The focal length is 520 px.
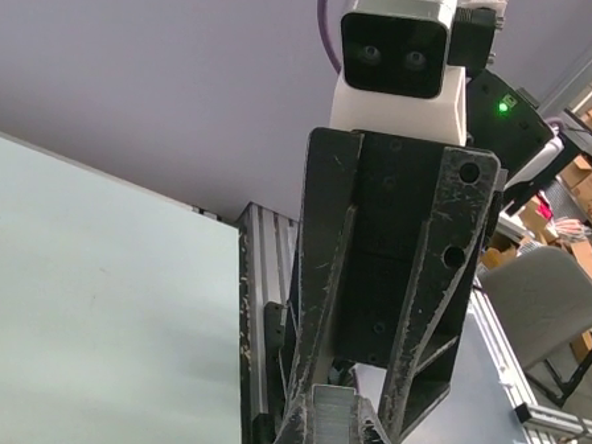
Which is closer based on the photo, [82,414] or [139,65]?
[82,414]

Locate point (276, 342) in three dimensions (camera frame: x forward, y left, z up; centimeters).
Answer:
(60.1, 2.1, -14.1)

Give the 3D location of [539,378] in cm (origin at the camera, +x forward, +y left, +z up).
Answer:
(241.1, -119.6, -76.9)

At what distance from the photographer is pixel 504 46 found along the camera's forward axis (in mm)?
758

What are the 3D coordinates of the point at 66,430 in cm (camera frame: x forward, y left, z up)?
(42.0, 18.2, -16.7)

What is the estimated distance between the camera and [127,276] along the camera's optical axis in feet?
1.799

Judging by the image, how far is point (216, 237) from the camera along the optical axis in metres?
0.656

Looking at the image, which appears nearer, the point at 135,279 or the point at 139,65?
the point at 135,279

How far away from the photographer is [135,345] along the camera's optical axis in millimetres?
500

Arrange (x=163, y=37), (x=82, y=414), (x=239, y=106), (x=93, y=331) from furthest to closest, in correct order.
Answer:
(x=239, y=106) > (x=163, y=37) > (x=93, y=331) > (x=82, y=414)

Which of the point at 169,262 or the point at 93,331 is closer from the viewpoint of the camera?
the point at 93,331

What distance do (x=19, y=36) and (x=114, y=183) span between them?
0.235m

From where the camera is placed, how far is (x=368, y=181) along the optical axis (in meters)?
0.198

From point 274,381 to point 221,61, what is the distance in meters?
0.440

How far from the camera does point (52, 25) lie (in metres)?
0.677

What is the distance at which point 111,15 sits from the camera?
2.224 ft

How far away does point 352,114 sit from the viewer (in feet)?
0.681

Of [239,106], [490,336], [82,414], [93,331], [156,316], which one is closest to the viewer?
[82,414]

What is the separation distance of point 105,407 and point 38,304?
4.45 inches

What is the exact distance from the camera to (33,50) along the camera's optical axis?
0.693 m

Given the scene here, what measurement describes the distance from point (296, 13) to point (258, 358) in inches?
17.68

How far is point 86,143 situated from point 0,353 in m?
0.426

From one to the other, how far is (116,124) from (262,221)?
0.829 ft
